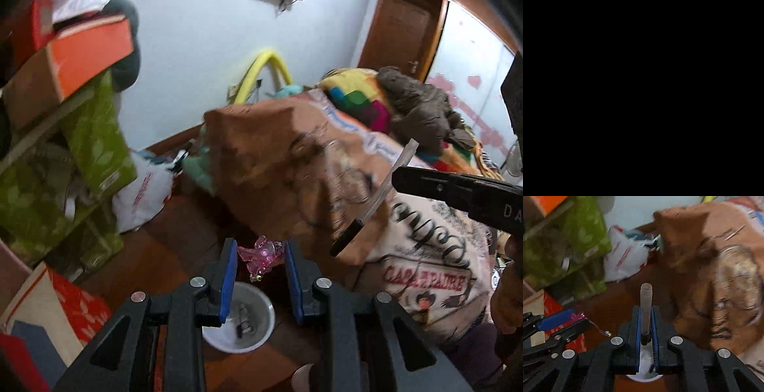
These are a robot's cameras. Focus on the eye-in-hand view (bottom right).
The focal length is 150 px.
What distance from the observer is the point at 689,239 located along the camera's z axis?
13.76 inches

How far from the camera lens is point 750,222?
0.980ft

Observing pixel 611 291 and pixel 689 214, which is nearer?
pixel 689 214

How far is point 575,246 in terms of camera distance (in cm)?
51.6

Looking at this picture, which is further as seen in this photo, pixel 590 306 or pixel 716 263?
pixel 590 306

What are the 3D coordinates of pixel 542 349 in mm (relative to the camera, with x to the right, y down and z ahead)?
(-96, 57, 118)

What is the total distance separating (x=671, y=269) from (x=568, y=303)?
735mm

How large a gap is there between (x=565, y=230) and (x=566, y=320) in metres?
0.400

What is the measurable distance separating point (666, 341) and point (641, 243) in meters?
0.824

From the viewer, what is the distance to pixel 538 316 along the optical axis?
0.168 metres

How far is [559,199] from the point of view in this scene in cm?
30.8

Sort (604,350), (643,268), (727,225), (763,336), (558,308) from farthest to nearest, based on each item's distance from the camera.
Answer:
(643,268) → (558,308) → (727,225) → (763,336) → (604,350)

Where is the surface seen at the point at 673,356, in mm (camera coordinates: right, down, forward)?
(16, 33, 74)

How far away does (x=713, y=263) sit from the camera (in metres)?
0.269

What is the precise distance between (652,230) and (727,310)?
0.980 m

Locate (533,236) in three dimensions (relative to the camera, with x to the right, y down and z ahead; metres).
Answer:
(-0.385, -0.186, 0.403)

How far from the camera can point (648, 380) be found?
1.528 ft

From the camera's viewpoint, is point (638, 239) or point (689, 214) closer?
point (689, 214)

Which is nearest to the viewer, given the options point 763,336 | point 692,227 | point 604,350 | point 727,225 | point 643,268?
point 604,350

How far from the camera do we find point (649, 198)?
2.939 feet

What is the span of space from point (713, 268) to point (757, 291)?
0.359 ft

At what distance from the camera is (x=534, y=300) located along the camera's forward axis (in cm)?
55.2

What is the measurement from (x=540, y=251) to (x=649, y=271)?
630mm
